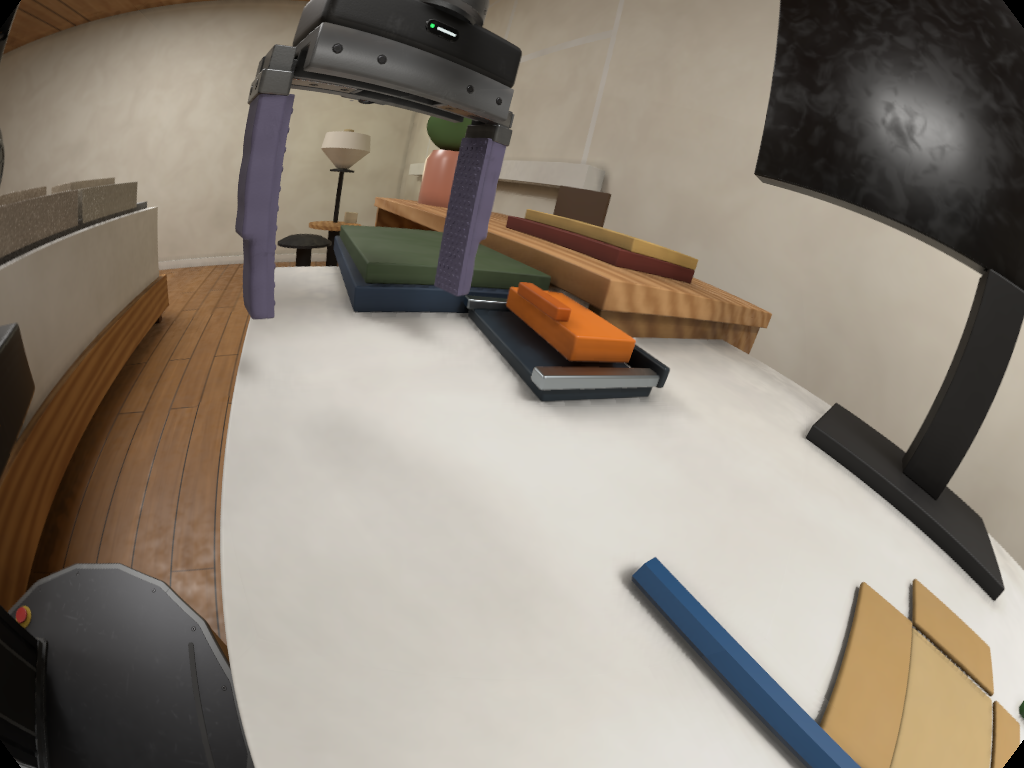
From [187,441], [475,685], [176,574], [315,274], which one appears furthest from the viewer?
[187,441]

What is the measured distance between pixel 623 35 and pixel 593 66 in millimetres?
205

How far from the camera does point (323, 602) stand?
0.084 metres

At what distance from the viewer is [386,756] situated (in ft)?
0.168

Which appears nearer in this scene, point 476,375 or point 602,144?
point 476,375

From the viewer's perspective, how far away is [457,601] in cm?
9.6

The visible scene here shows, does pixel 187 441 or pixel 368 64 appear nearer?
pixel 368 64

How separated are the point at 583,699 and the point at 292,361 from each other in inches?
8.32

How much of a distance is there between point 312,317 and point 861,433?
51.4cm

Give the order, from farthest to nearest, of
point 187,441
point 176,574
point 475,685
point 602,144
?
point 602,144 → point 187,441 → point 176,574 → point 475,685

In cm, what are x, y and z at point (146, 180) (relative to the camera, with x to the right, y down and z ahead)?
(-334.9, -186.5, 188.7)

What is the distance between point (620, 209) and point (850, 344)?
89.0cm

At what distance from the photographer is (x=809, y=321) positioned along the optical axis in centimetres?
73.0

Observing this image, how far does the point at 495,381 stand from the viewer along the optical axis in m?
0.225

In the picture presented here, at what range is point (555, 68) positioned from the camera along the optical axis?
4.466ft

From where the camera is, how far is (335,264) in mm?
2743

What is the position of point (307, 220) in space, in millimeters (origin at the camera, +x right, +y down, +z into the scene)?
(-1991, -1591, 3046)

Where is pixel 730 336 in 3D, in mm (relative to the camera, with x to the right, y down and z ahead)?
(340, -74, 514)

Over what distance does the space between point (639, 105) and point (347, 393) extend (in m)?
1.444

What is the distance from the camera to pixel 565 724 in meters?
0.067

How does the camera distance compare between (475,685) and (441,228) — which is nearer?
(475,685)

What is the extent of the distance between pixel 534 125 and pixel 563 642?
1993 mm

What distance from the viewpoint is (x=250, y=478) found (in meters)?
0.113
